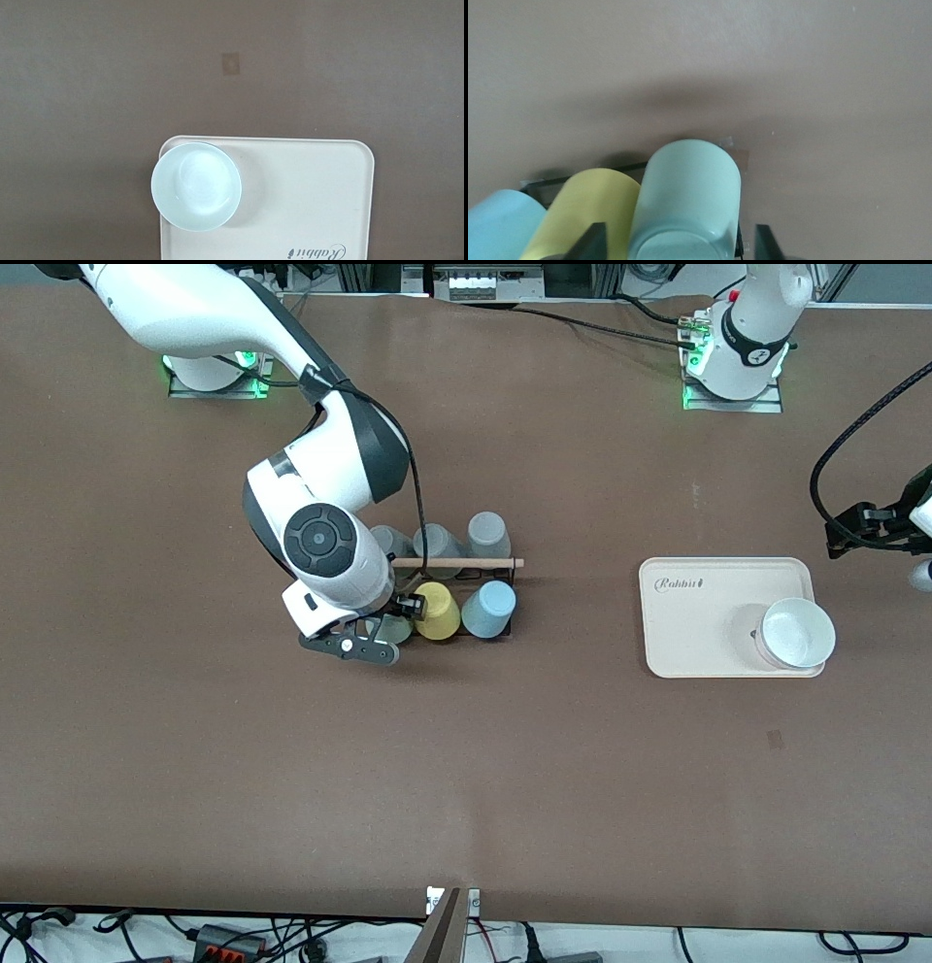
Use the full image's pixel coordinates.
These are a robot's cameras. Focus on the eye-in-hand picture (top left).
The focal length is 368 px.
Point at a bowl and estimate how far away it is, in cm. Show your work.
Position in the image: (197, 187)
Opposite edges: (151, 187), (241, 187)
Size in the image = 241 − 151 = 90 px
True size ≈ 11.9 cm
Depth = focal length × true size ÷ size in the image = 368 × 11.9 ÷ 90 = 48.7 cm
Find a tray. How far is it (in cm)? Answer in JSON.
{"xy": [312, 198], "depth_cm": 54.1}
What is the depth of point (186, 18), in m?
0.500
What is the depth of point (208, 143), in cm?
48.1
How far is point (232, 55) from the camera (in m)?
0.508
